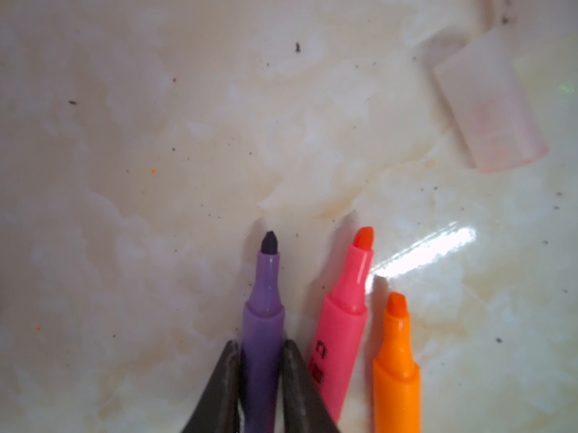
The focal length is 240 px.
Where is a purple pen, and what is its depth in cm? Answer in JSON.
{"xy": [263, 311], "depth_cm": 7.8}
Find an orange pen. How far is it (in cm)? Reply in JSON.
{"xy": [396, 368], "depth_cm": 8.3}
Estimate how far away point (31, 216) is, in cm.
9.9
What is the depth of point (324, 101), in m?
0.083
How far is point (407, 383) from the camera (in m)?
0.081
